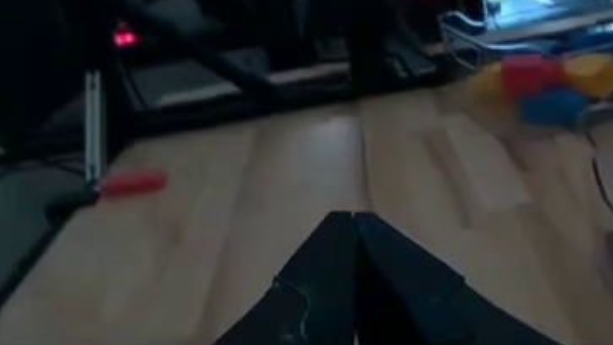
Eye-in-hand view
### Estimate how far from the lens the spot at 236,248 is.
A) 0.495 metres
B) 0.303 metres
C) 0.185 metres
A

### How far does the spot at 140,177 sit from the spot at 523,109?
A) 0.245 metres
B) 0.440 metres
B

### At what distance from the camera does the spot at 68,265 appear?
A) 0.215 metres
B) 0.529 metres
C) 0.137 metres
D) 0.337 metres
B

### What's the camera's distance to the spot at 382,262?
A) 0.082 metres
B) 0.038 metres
A

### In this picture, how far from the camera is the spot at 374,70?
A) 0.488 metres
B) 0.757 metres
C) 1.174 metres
B

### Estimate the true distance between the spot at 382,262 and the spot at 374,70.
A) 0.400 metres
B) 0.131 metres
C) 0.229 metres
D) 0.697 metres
D

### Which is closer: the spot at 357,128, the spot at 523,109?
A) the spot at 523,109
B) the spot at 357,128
A

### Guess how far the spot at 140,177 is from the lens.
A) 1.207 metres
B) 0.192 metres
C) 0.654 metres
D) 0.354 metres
C

